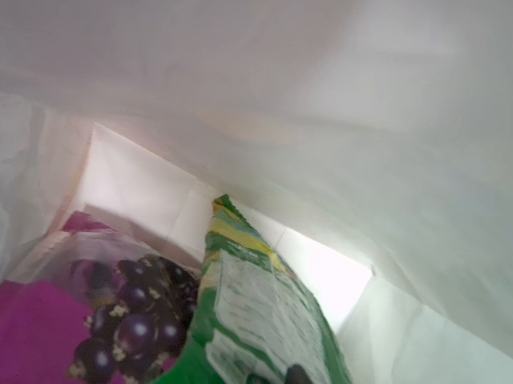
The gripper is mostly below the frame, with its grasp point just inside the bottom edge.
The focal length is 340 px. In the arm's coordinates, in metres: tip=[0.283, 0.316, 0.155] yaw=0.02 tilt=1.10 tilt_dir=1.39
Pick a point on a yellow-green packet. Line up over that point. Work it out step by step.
Yellow-green packet: at (246, 319)
Where the gripper would land: (227, 382)
Gap right in the picture ≈ 0.008 m
Gap up in the picture ≈ 0.018 m
Picture right, in the arm's axes = (cos(yaw), sin(yaw)) = (cos(0.02), sin(0.02)) = (1.000, 0.020)
Picture up, in the arm's axes = (-sin(yaw), cos(yaw)) = (-0.020, 1.000)
Move = gap right × picture right + gap up × picture up = 0.008 × (1.000, 0.020) + 0.018 × (-0.020, 1.000) = (0.008, 0.018) m
Target = tip + move = (0.283, 0.316) + (0.008, 0.018) = (0.291, 0.334) m
Distance to move = √(0.008² + 0.018²) = 0.01970 m
Already lined up (within 0.02 m)? 0.01970 < 0.02, so yes
